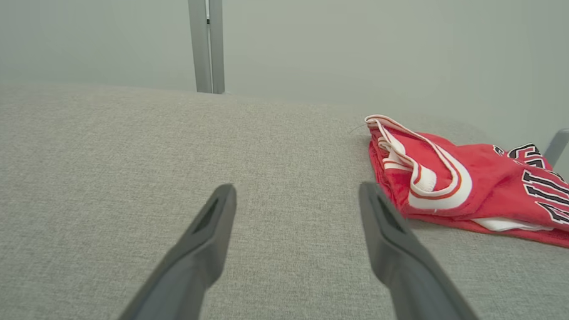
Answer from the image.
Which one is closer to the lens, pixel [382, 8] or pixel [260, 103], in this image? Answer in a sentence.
Of the two, pixel [382, 8] and pixel [260, 103], the one nearest the camera is pixel [260, 103].

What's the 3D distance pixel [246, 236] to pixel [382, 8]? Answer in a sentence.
The vector from pixel [246, 236] to pixel [382, 8] has a length of 26.1 inches.

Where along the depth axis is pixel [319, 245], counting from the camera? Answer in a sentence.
Relative to the camera, pixel [319, 245] sits at a depth of 9.3 inches.

